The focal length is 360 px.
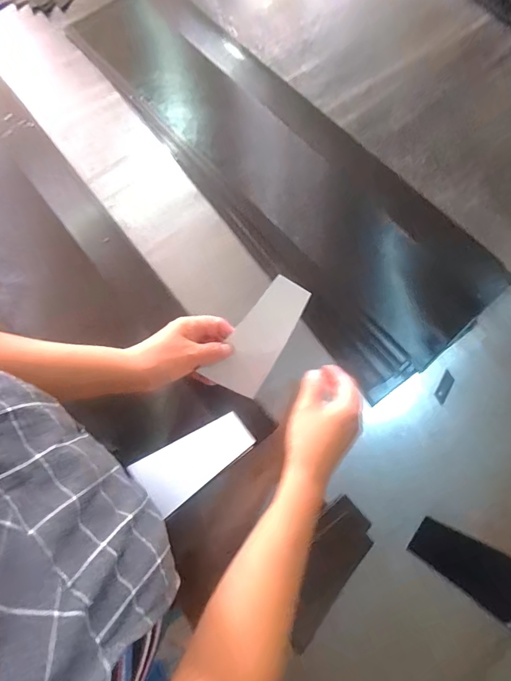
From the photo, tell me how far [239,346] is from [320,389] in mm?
107

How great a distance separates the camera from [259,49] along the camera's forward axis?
66.8 centimetres

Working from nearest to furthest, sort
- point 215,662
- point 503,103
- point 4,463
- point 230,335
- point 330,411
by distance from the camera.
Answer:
point 4,463 < point 215,662 < point 330,411 < point 230,335 < point 503,103

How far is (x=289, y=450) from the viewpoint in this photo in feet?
1.202

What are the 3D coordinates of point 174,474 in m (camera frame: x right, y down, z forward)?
(-0.105, 0.172, 0.466)

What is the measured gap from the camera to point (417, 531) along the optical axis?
46.2 centimetres

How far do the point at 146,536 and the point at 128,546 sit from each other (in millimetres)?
22

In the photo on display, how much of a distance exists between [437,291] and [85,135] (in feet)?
2.415

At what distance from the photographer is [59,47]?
0.695m

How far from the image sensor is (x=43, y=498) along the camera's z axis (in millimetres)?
231

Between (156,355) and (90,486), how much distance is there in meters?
0.143

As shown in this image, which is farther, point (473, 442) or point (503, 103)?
point (503, 103)

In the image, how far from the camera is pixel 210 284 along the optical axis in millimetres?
549

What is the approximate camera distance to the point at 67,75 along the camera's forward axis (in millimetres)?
737

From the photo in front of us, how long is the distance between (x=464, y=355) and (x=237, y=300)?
33.8cm

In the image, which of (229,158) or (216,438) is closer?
(216,438)

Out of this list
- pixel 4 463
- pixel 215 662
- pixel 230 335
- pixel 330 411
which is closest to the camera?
pixel 4 463

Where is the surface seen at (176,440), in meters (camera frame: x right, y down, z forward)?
(-0.104, 0.132, 0.479)

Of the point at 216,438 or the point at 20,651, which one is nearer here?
the point at 20,651

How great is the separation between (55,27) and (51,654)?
0.962 metres

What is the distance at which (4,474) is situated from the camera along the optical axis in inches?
8.79

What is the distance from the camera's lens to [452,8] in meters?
0.697

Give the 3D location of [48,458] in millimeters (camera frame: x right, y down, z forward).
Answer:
(-143, 82, 250)
